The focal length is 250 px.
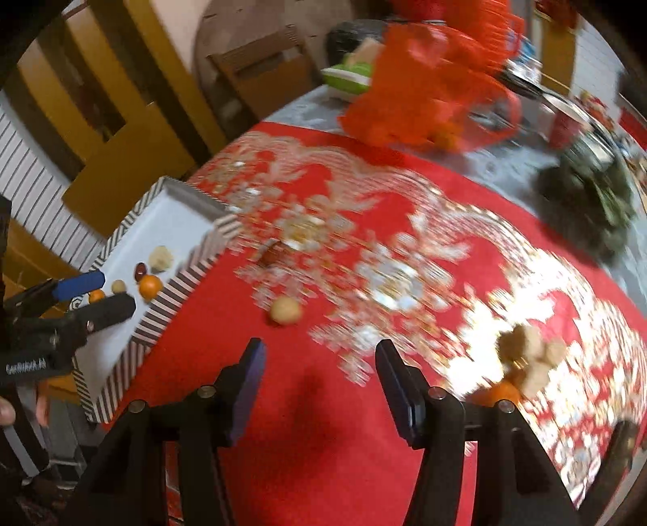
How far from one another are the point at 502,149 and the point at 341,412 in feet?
1.345

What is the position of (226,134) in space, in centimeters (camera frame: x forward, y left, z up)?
(76.6, 34.7, 54.0)

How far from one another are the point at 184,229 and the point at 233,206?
0.080 meters

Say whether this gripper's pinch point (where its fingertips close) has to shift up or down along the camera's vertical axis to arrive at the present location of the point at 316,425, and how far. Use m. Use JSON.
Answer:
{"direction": "down", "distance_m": 0.076}

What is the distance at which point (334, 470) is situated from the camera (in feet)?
0.485

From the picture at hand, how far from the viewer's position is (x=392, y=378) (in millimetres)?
92

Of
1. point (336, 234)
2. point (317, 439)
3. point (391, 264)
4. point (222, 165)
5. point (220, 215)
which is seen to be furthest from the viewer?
point (222, 165)

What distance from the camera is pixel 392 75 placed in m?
0.209

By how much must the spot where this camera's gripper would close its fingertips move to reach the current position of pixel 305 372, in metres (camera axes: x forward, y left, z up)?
(0.060, 0.012, -0.039)

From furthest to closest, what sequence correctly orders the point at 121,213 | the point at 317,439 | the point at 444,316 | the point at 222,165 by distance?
the point at 121,213
the point at 222,165
the point at 444,316
the point at 317,439

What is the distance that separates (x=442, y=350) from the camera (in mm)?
172

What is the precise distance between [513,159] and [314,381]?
0.396 metres

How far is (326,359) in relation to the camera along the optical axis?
0.191 m

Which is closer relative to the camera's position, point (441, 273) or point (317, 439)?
point (317, 439)

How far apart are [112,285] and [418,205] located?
0.413m

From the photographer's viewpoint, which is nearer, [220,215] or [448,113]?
[448,113]

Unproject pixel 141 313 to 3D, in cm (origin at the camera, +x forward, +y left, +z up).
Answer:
(25.5, 22.6, -4.4)

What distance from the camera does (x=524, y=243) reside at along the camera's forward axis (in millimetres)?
190

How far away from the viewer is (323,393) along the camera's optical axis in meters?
0.178

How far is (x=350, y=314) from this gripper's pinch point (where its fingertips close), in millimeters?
78

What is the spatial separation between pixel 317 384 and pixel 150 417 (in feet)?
0.457

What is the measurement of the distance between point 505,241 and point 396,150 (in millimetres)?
179

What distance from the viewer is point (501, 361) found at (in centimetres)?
15.4

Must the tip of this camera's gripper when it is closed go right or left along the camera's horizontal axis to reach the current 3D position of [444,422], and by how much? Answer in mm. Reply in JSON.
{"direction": "right", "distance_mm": 37}

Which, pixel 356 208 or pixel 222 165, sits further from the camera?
pixel 222 165

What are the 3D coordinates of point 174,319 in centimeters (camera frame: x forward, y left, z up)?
(24.2, 16.3, -4.6)

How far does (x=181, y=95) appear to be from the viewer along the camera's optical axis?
20.88 inches
